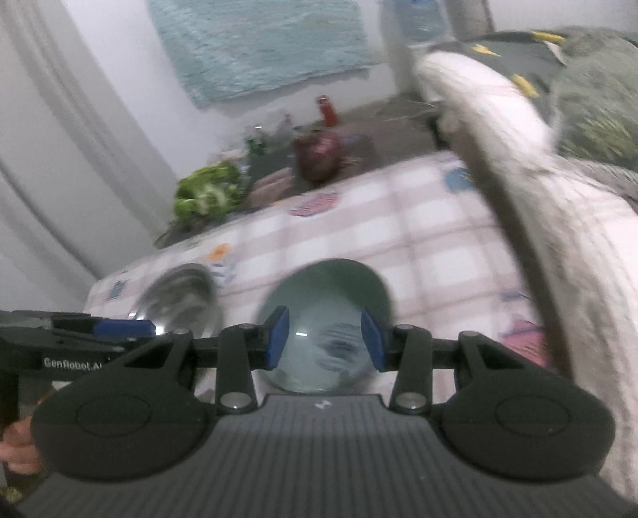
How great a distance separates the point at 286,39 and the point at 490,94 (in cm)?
163.3

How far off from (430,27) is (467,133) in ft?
4.36

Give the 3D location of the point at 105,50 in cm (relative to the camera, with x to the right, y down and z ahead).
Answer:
(-121.8, -106.8, 105.3)

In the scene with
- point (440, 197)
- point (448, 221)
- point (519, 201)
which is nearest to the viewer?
point (519, 201)

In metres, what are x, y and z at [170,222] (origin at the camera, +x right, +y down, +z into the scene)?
(-0.990, -0.122, 1.743)

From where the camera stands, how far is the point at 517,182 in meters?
0.24

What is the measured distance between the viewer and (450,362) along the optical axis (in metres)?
0.08

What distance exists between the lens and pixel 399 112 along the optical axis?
5.139 ft

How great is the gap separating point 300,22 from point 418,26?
0.69 meters

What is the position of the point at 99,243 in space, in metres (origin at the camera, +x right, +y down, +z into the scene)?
(-1.162, 0.008, 1.224)

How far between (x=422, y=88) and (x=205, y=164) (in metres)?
1.47

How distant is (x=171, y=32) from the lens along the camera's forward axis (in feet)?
4.56

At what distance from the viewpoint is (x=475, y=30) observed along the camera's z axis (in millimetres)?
1194

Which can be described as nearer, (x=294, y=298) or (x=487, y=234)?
(x=294, y=298)

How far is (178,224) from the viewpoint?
2.216 feet

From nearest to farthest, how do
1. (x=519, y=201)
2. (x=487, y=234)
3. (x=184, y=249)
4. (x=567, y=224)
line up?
(x=567, y=224) → (x=519, y=201) → (x=487, y=234) → (x=184, y=249)

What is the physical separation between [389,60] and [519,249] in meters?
1.76

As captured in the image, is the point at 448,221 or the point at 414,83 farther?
the point at 414,83

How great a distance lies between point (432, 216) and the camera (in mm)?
309

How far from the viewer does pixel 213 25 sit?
1403 mm

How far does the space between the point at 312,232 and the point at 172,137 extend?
164.9cm

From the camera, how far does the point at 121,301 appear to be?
458mm

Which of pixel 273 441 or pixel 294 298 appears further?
pixel 294 298
